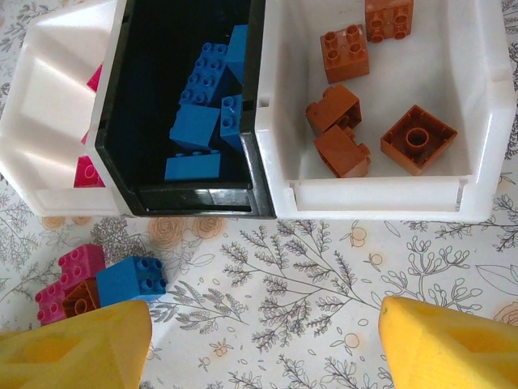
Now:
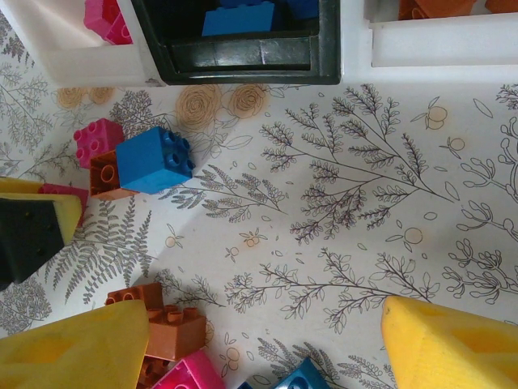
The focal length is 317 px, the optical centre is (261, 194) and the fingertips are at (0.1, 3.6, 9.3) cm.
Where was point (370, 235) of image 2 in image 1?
[317, 341]
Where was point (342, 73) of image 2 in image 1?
[276, 214]
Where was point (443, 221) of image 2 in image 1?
[374, 327]
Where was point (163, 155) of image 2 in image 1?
[138, 282]
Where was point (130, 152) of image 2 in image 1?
[109, 279]
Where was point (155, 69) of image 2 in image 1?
[127, 207]
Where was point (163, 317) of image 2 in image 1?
out of view
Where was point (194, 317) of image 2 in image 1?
out of view
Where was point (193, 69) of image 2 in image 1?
[158, 207]
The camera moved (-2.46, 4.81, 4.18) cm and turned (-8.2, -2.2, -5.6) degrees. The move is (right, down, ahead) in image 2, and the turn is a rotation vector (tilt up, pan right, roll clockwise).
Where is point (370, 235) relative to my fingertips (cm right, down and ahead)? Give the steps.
Same point in image 1: (317, 341)
Lens distortion: small
With the camera's turn undone = (317, 341) rotated by (8.2, 2.2, 5.6) degrees = (314, 295)
Parallax in y = 295 - 235 = 60 px
Pixels from centre = 295 - 194 = 101 px
Depth = (focal length * move down - pixels from centre * move ahead) / parallax = (317 * 4.81 - 101 * 4.18) / 60 = (1524.77 - 422.18) / 60 = 1102.59 / 60 = 18.4 cm
Right of the camera = (x - centre x) * depth / focal length = (370 - 261) * 18.4 / 317 = 6.3 cm
Down from the camera = (y - centre y) * depth / focal length = (235 - 194) * 18.4 / 317 = 2.4 cm
Offset = (right, down, depth) - fingertips = (6.3, 2.4, 18.4) - (0.1, 3.6, 9.3) = (6.2, -1.2, 9.1) cm
Is that point where the fingertips would close? no
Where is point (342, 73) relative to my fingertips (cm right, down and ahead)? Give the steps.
Same point in image 1: (276, 214)
Lens distortion: small
With the camera's turn undone = (276, 214) rotated by (8.2, 2.2, 5.6) degrees = (288, 171)
Parallax in y = 171 - 73 = 98 px
Pixels from centre = 171 - 194 = -23 px
Depth = (focal length * move down - pixels from centre * move ahead) / parallax = (317 * 4.81 - (-23) * 4.18) / 98 = (1524.77 - (-96.14)) / 98 = 1620.91 / 98 = 16.5 cm
Right of the camera = (x - centre x) * depth / focal length = (342 - 261) * 16.5 / 317 = 4.2 cm
Down from the camera = (y - centre y) * depth / focal length = (73 - 194) * 16.5 / 317 = -6.3 cm
Offset = (right, down, depth) - fingertips = (4.2, -6.3, 16.5) - (0.1, 3.6, 9.3) = (4.1, -9.9, 7.2) cm
Is that point where the fingertips would close? no
